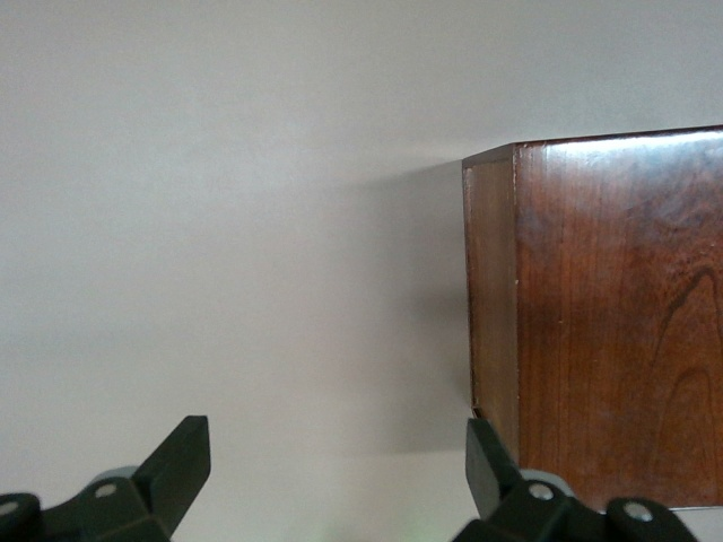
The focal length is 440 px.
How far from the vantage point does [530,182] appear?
35.4 centimetres

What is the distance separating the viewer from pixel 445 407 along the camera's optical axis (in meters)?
0.622

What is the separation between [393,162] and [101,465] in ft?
2.035

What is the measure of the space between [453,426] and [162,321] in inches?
17.25

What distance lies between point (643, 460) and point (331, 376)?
14.76 inches

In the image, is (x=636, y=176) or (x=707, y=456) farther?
(x=707, y=456)

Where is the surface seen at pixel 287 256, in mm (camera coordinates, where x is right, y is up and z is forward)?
(-104, 25, 586)

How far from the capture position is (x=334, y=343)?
1.995ft

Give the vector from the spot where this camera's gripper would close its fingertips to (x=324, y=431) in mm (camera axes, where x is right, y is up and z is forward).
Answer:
(-48, -164, 470)

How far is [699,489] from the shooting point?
15.89 inches

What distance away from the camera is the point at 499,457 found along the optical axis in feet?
0.398

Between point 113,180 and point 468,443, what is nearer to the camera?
point 468,443

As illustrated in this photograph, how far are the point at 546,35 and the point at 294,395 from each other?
1.874 feet

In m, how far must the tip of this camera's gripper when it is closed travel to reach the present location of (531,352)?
0.266

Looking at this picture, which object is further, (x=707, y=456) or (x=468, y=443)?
(x=707, y=456)

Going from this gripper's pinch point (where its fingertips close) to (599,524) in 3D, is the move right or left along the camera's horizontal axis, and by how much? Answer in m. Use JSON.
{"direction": "right", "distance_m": 0.064}

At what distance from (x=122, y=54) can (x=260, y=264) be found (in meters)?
0.311

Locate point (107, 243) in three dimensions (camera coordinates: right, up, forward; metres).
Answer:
(-0.348, 0.044, 0.589)

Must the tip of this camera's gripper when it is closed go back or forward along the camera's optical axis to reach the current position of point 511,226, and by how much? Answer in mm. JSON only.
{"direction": "forward", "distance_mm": 207}

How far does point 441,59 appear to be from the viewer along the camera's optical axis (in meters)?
0.533

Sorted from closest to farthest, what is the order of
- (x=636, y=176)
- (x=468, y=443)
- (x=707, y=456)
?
(x=468, y=443)
(x=636, y=176)
(x=707, y=456)

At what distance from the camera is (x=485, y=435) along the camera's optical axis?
0.134 meters

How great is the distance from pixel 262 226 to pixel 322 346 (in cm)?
18.3

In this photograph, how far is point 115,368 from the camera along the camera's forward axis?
624mm

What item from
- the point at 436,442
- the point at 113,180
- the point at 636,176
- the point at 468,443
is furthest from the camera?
the point at 436,442

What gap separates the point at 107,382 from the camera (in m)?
0.628

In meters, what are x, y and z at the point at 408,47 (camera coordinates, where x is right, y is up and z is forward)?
(0.053, 0.279, 0.532)
